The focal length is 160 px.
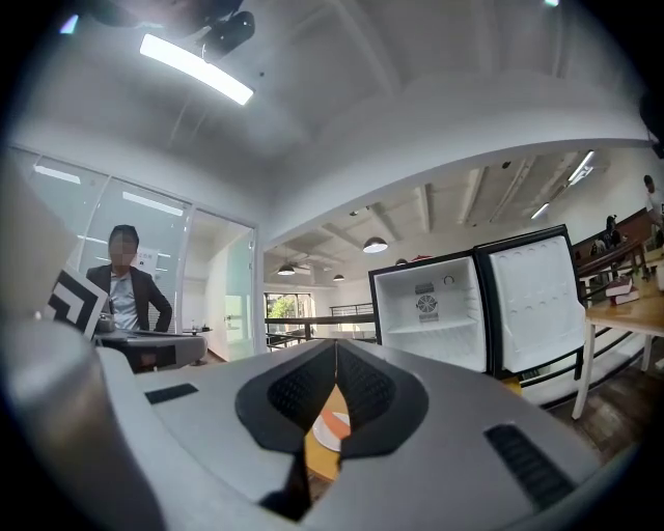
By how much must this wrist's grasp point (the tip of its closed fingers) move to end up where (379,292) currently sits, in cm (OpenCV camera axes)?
(17.7, 6.5, 49.7)

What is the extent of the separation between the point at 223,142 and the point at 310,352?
10.211ft

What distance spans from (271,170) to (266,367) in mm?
3268

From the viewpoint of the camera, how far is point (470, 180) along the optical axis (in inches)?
113.57

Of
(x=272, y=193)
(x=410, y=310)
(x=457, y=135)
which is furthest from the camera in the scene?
(x=272, y=193)

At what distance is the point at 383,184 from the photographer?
4.521ft

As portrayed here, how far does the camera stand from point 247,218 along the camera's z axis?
6.716ft

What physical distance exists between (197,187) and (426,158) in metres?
2.57

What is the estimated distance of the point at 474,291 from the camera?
1.492 feet

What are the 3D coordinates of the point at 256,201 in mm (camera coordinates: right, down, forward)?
(-1245, -966, 2227)

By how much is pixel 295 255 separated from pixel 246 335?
12.526ft

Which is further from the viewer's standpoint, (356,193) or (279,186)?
(279,186)

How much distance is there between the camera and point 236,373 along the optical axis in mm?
53

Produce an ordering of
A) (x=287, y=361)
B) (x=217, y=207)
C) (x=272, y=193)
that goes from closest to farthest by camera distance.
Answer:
(x=287, y=361) < (x=217, y=207) < (x=272, y=193)

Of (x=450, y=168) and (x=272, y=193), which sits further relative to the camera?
(x=272, y=193)

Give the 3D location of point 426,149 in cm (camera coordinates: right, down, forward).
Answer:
(85.7, -107.4, 117.9)

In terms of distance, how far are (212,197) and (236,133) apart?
1120mm

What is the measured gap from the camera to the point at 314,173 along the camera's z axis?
77.26 inches

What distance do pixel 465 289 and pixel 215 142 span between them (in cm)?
326.0

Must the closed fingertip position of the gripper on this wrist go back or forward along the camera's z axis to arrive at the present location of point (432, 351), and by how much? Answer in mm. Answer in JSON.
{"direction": "forward", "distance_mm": 501}

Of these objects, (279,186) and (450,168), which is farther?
(279,186)

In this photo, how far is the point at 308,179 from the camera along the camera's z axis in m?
2.01

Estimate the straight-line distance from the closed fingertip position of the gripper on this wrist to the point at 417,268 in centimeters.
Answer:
52.9

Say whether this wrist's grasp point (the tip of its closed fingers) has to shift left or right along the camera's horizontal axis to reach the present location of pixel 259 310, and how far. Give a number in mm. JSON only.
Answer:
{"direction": "left", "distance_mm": 999}

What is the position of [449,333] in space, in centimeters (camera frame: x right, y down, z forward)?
(51.1, 31.7, 58.6)

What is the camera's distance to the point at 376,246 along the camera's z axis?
119.15 inches

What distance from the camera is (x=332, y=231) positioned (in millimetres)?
4566
